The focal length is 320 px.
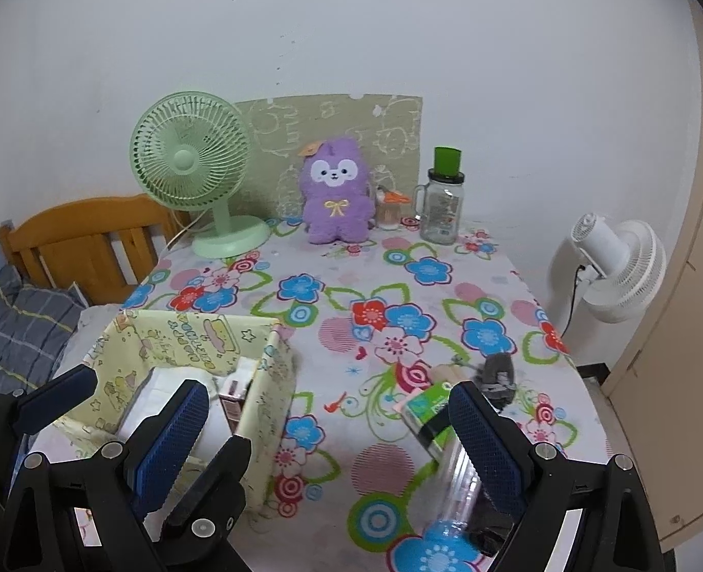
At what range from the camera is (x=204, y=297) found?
474mm

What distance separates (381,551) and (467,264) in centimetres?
48.1

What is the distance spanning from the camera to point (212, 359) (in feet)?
1.01

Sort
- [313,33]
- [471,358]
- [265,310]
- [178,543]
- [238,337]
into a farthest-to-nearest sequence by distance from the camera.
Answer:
[313,33] → [265,310] → [471,358] → [238,337] → [178,543]

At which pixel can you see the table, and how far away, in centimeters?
(382, 274), 52.4 centimeters

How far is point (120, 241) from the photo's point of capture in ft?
2.42

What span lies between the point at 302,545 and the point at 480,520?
0.477ft

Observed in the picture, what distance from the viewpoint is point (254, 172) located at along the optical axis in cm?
67.1

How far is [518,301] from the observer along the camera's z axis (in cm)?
46.6

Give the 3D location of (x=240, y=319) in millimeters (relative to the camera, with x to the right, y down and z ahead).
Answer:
(-105, 31, 284)

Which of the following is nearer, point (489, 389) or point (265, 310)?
point (489, 389)

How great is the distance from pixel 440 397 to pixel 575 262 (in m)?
0.82

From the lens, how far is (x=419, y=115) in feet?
1.98

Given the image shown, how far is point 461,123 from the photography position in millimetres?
606

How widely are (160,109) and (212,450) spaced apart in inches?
19.33

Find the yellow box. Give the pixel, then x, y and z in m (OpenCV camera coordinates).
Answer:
(274, 382), at (-0.065, 0.081, 0.254)

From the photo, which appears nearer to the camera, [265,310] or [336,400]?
[336,400]

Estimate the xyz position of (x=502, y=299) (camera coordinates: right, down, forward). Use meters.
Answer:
(0.245, 0.019, 0.471)

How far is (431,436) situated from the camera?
10.10 inches
